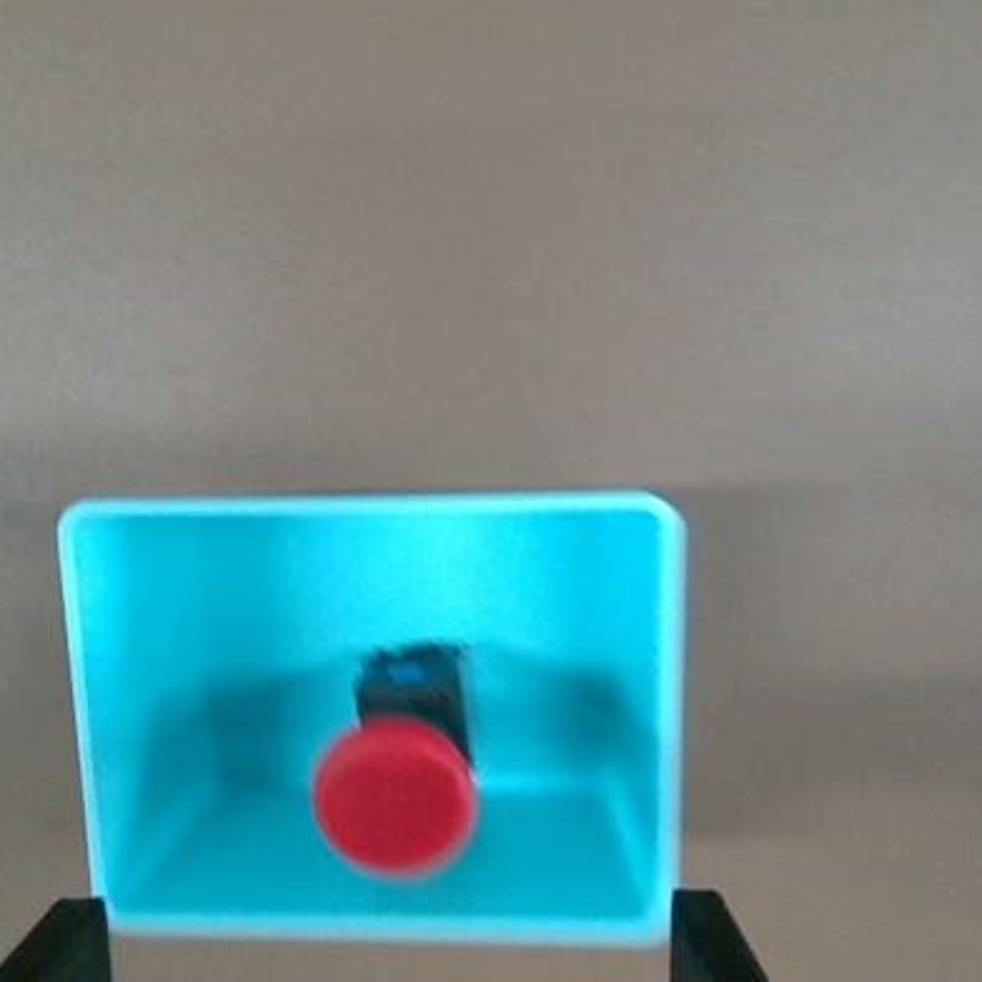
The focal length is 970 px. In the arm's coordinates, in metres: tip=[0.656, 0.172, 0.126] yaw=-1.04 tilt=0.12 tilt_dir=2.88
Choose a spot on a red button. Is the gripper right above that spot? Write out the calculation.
Red button: at (394, 790)
Spot straight below the gripper: (432, 783)
Error right in the image ≈ -0.009 m
Error up in the image ≈ -0.001 m
Image right, in the arm's axes = (cos(yaw), sin(yaw)) = (cos(-1.04), sin(-1.04)) = (0.506, -0.862)
Image up, in the arm's axes = (-sin(yaw), cos(yaw)) = (0.862, 0.506)
Move = error right · image right + error up · image up = -0.009 · (0.506, -0.862) + (-0.001) · (0.862, 0.506) = (-0.005, 0.007) m
Goal = tip + move = (0.656, 0.172) + (-0.005, 0.007) = (0.651, 0.179) m
Distance to move = √((-0.005)² + 0.007²) = 0.009 m
Lined up (within 0.02 m)? 0.009 < 0.02, so yes
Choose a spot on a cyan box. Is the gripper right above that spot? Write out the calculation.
Cyan box: at (224, 617)
Spot straight below the gripper: (432, 783)
Error right in the image ≈ -0.073 m
Error up in the image ≈ 0.020 m
Image right, in the arm's axes = (cos(yaw), sin(yaw)) = (cos(-1.04), sin(-1.04)) = (0.506, -0.862)
Image up, in the arm's axes = (-sin(yaw), cos(yaw)) = (0.862, 0.506)
Move = error right · image right + error up · image up = -0.073 · (0.506, -0.862) + 0.020 · (0.862, 0.506) = (-0.020, 0.073) m
Goal = tip + move = (0.656, 0.172) + (-0.020, 0.073) = (0.636, 0.245) m
Distance to move = √((-0.020)² + 0.073²) = 0.076 m
Lined up (within 0.02 m)? 0.076 ≥ 0.02, so no
